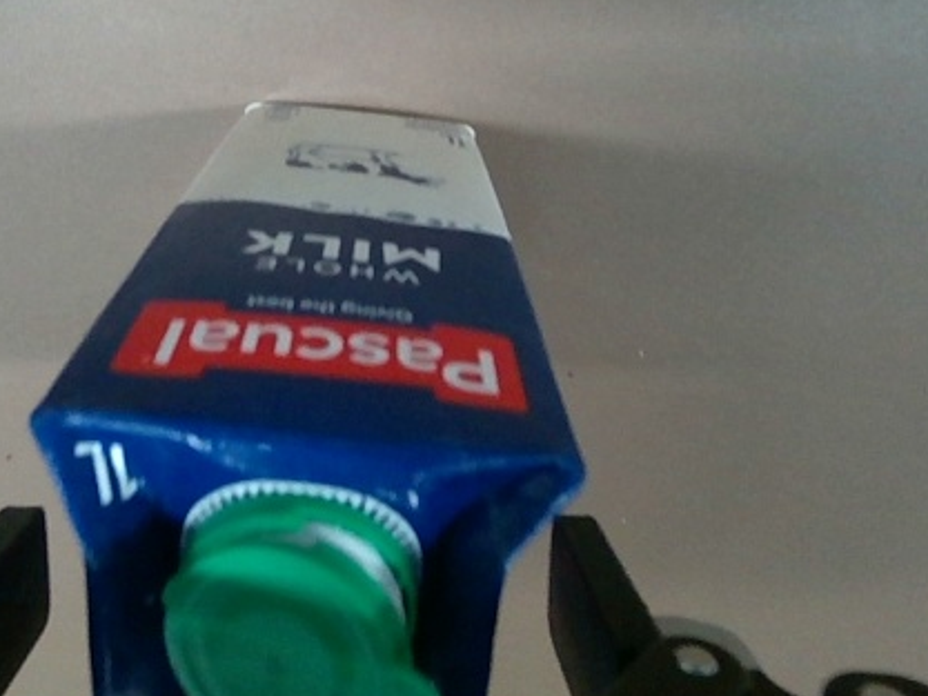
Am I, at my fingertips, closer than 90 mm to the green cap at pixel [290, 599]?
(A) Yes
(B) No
A
